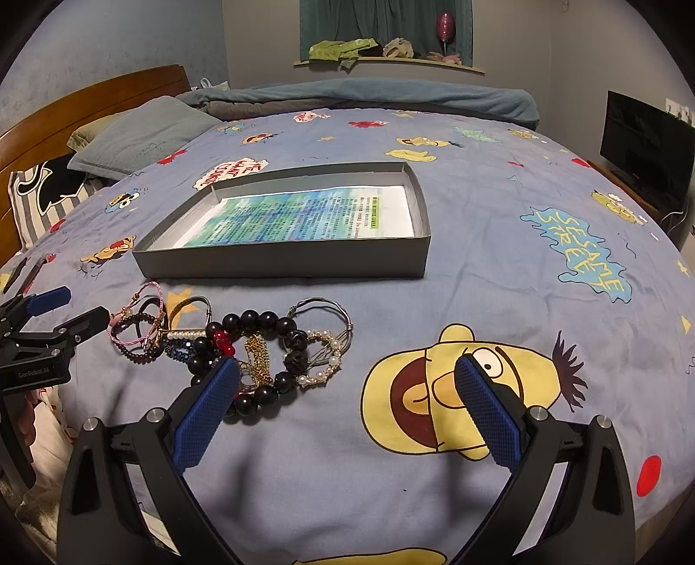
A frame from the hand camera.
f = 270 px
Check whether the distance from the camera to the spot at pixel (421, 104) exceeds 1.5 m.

no

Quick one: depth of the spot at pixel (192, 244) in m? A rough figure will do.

0.28 m

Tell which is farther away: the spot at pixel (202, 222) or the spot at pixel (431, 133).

the spot at pixel (431, 133)

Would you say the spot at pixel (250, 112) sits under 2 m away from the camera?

yes

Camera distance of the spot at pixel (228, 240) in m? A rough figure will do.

0.27 m

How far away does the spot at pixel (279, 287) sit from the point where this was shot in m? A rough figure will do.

0.21 m

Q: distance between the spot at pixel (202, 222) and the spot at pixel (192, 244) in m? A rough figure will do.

0.06 m

